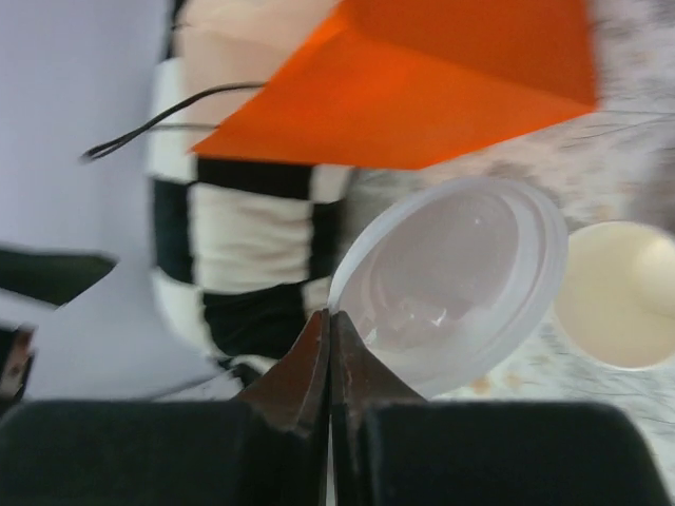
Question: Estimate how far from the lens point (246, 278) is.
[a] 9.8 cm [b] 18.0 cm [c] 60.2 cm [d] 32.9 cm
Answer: [c]

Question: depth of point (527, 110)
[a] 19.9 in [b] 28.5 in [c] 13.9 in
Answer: [c]

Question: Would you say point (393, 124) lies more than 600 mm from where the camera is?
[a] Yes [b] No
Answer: [b]

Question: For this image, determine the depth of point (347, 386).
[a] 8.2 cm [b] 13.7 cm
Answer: [a]

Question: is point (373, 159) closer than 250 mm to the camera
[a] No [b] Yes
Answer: [a]

